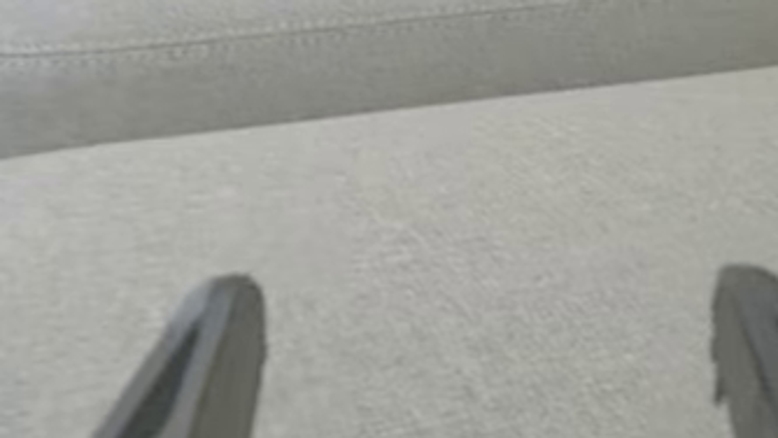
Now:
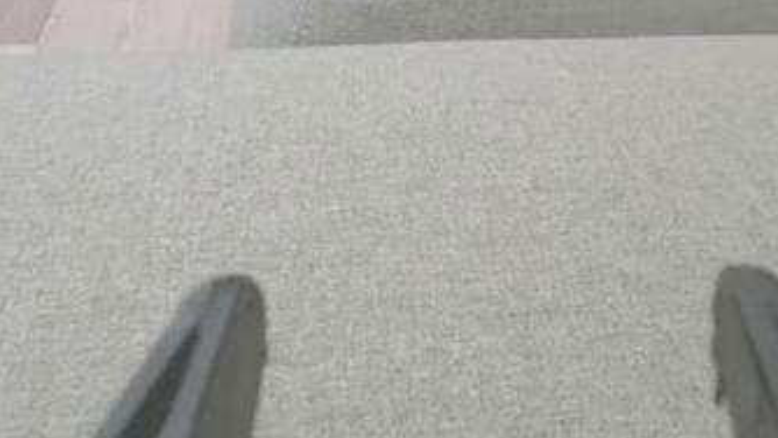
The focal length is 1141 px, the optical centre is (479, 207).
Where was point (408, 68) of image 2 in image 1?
[19, 207]
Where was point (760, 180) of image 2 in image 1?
[478, 340]
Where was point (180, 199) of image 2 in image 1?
out of view
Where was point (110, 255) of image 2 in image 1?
out of view
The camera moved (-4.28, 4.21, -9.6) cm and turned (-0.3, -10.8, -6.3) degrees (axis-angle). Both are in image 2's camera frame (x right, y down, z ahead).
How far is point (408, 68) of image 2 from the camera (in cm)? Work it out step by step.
Match in image 1: (19, 207)
Lens distortion: small
With the camera's turn undone = (19, 207) rotated by (0.3, 10.8, 6.3) degrees = (256, 165)
Disparity in x = 256 - 408 = -152 px
Pixels from centre = 256 - 479 = -223 px
Depth = (focal length · move right - pixels from centre · move ahead) / disparity = (1141 · (-4.28) - (-223) · (-9.6)) / (-152) = (-4883.48 - 2140.8) / (-152) = -7024.28 / (-152) = 46.2 cm
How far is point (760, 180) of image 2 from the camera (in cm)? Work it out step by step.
Match in image 1: (478, 340)
Lens distortion: small
With the camera's turn undone = (478, 340) rotated by (0.3, 10.8, 6.3) degrees = (680, 347)
Disparity in y = 347 - 180 = 167 px
Pixels from centre = 347 - 207 = 140 px
Depth = (focal length · move down - pixels from centre · move ahead) / disparity = (1141 · 4.21 - 140 · (-9.6)) / 167 = (4803.61 - (-1344)) / 167 = 6147.61 / 167 = 36.8 cm
